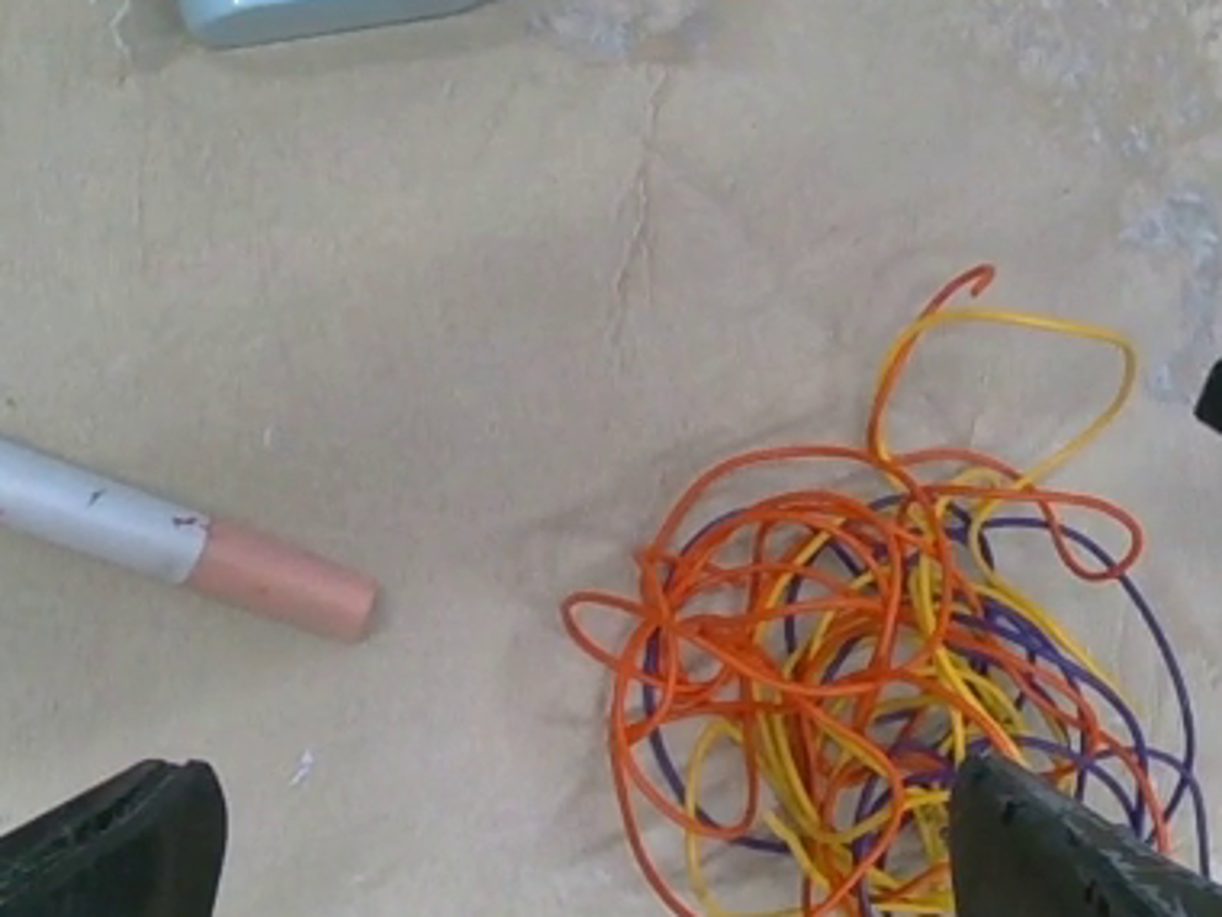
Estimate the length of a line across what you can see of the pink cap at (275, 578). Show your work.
Actual size ≈ 3.0 cm
Edge pixels: (204, 552), (370, 614)
Size in the image = √((370 - 204)² + (614 - 552)²) = 177 px
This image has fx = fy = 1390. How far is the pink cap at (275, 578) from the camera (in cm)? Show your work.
Distance from the camera = focal length · actual size / size in the image = 1390 · 3.0 / 177 = 23.6 cm
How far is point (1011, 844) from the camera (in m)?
0.125
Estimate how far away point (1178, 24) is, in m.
0.341
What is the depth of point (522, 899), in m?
0.264
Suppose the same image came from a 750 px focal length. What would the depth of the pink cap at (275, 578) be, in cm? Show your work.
Distance from the camera = focal length · actual size / size in the image = 750 · 3.0 / 177 = 12.7 cm
